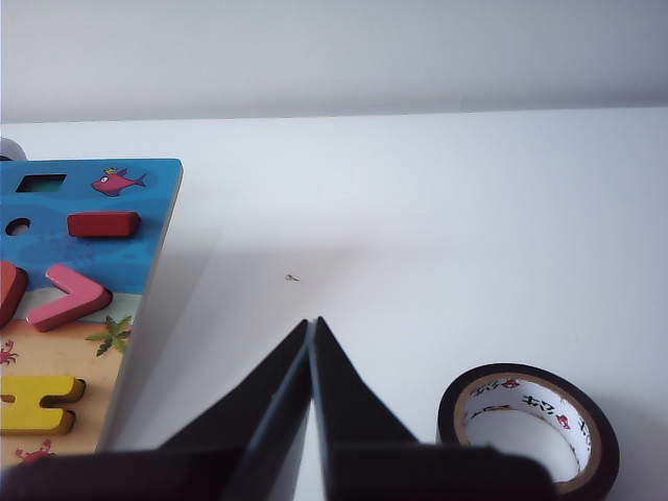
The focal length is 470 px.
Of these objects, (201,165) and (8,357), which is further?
(201,165)

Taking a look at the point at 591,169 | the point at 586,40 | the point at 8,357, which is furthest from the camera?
the point at 586,40

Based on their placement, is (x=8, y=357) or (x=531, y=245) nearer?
(x=8, y=357)

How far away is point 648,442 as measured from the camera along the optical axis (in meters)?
0.198

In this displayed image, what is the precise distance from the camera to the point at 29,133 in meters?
0.550

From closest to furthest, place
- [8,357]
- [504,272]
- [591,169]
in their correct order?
[8,357] → [504,272] → [591,169]

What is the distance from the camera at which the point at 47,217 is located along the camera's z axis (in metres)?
0.259

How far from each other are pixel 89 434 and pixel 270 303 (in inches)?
4.38

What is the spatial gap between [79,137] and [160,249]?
1.180ft

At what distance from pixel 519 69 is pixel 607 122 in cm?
10.7

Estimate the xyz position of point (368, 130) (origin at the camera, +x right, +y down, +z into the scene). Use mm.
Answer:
(30, -122, 490)

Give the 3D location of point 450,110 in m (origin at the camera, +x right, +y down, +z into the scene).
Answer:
(0.127, -0.160, 0.547)

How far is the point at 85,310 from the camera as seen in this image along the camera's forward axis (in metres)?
0.221

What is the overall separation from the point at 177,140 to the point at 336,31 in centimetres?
20.3

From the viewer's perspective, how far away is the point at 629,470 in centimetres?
18.8

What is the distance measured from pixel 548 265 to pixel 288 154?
25.4 cm

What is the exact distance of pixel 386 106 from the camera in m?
0.551

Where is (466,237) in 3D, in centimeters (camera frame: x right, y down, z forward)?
(8.6, -0.8, 32.4)

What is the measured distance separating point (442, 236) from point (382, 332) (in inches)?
4.03

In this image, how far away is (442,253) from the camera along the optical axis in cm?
31.0

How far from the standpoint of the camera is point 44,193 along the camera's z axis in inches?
10.63

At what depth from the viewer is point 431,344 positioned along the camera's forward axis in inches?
9.64

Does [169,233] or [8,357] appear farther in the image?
[169,233]
